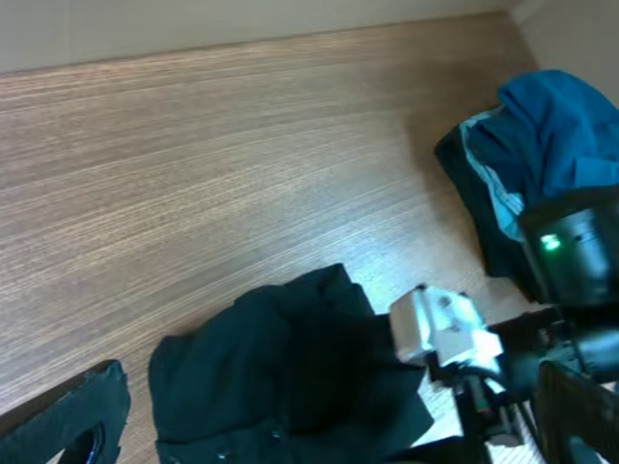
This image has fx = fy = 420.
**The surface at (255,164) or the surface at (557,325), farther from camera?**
surface at (255,164)

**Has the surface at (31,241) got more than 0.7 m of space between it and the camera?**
no

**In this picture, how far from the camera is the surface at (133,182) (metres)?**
0.379

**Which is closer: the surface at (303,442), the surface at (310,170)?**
surface at (303,442)

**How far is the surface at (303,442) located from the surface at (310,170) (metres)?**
0.270

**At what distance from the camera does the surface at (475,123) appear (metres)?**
0.513

